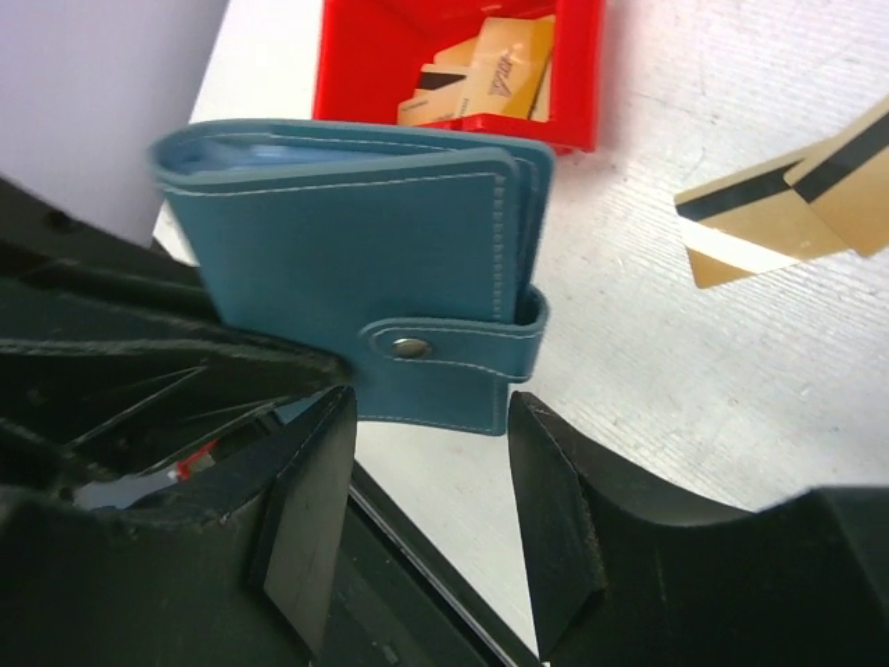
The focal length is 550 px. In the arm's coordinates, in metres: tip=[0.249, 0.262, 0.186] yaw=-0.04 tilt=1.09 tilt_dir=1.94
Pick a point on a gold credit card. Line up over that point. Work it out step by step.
Gold credit card: at (841, 179)
Going straight down, the gripper lands at: (458, 399)
Error right in the picture: about 0.094 m
Error up in the picture: about 0.099 m
Picture right, in the arm's axes = (cos(yaw), sin(yaw)) = (cos(-0.04), sin(-0.04)) = (0.999, -0.040)
Picture up, in the arm's axes = (-sin(yaw), cos(yaw)) = (0.040, 0.999)
Move = error right * picture right + error up * picture up = 0.094 * (0.999, -0.040) + 0.099 * (0.040, 0.999) = (0.098, 0.095) m
Target = tip + move = (0.249, 0.262) + (0.098, 0.095) = (0.347, 0.357) m
Distance to move = sqrt(0.098^2 + 0.095^2) = 0.136 m
Lined up to begin with (within 0.02 m)? 0.136 >= 0.02, so no
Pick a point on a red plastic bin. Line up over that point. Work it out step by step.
Red plastic bin: at (378, 42)
Going straight down, the gripper lands at: (458, 399)
Error right in the picture: about -0.162 m
Error up in the picture: about 0.241 m
Picture right, in the arm's axes = (cos(yaw), sin(yaw)) = (cos(-0.04), sin(-0.04)) = (0.999, -0.040)
Picture up, in the arm's axes = (-sin(yaw), cos(yaw)) = (0.040, 0.999)
Move = error right * picture right + error up * picture up = -0.162 * (0.999, -0.040) + 0.241 * (0.040, 0.999) = (-0.152, 0.247) m
Target = tip + move = (0.249, 0.262) + (-0.152, 0.247) = (0.097, 0.509) m
Distance to move = sqrt((-0.152)^2 + 0.247^2) = 0.290 m
Lined up to begin with (within 0.02 m)? 0.290 >= 0.02, so no
